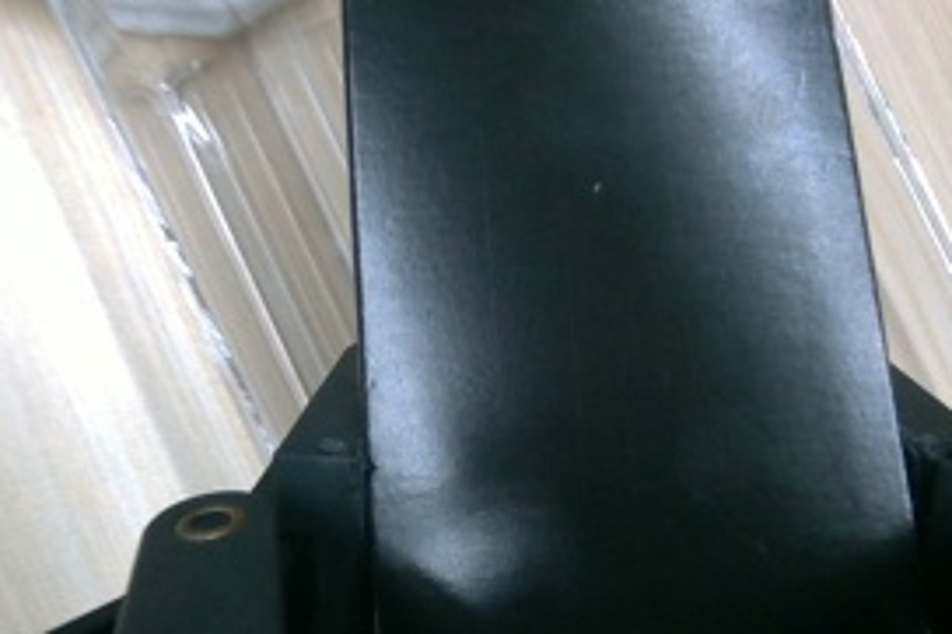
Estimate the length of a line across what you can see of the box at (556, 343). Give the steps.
Physical size ≈ 5.2 cm
Edges: (364, 353), (881, 328)
Size in the image = √((881 − 364)² + (353 − 328)²) = 518 px
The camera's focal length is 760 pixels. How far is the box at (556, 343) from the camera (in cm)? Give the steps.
Distance from the camera = focal length × physical size / size in the image = 760 × 5.2 / 518 = 7.6 cm
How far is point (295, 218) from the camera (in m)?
0.224
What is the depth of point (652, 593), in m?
0.071
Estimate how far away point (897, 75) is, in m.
0.264
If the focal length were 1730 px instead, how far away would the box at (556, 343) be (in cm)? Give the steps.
Distance from the camera = focal length × physical size / size in the image = 1730 × 5.2 / 518 = 17.4 cm
